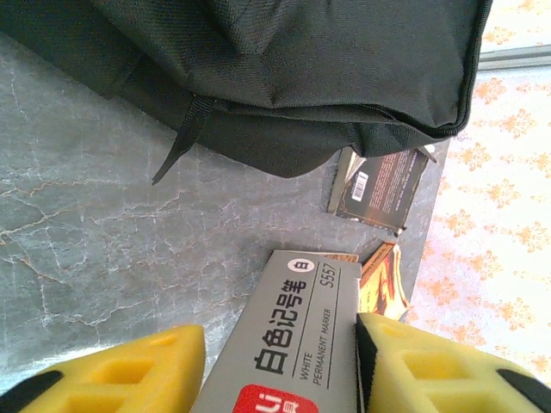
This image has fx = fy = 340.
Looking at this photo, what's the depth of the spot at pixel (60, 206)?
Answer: 16.9 cm
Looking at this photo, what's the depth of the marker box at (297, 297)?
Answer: 9.7 cm
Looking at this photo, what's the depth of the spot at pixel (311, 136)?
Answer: 19.2 cm
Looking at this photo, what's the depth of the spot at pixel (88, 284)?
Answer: 18.6 cm
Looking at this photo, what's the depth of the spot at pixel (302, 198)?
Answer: 32.1 cm
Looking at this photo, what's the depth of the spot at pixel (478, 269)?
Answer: 64.7 cm
